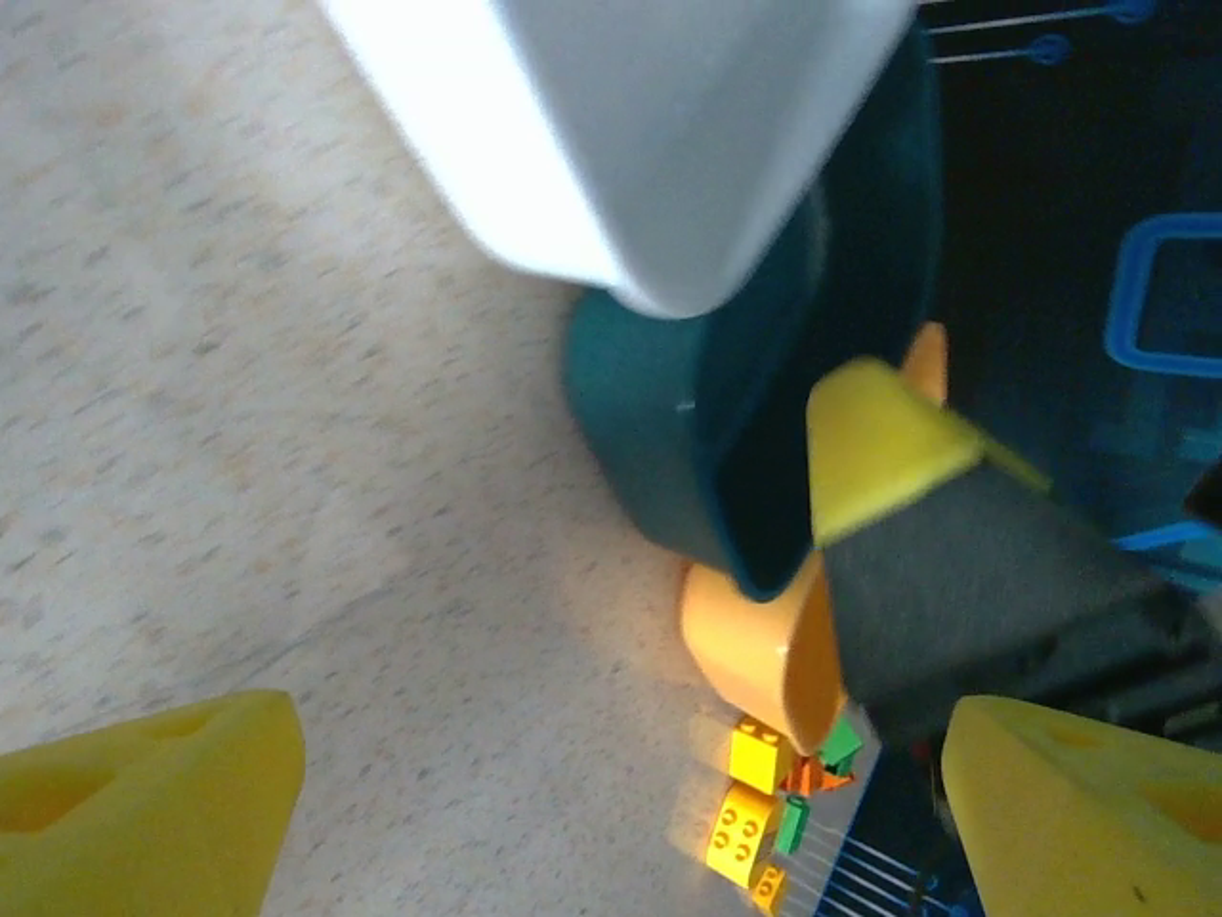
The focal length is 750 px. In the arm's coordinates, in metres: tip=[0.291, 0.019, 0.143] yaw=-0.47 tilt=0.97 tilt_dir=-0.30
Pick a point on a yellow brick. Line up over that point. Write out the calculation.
Yellow brick: pixel (760, 753)
Spot straight below the gripper: (138, 498)
Gap right in the image ≈ 0.315 m
Gap up in the image ≈ -0.278 m
Image right, in the arm's axes = (cos(yaw), sin(yaw)) = (cos(-0.47), sin(-0.47)) = (0.892, -0.453)
Image up, in the arm's axes = (-sin(yaw), cos(yaw)) = (0.453, 0.892)
Move = gap right * image right + gap up * image up = 0.315 * (0.892, -0.453) + (-0.278) * (0.453, 0.892) = (0.155, -0.391) m
Target = tip + move = (0.291, 0.019) + (0.155, -0.391) = (0.446, -0.372) m
Length of the move = sqrt(0.155^2 + (-0.391)^2) = 0.421 m
Lined up already (within 0.02 m)? 0.421 >= 0.02, so no
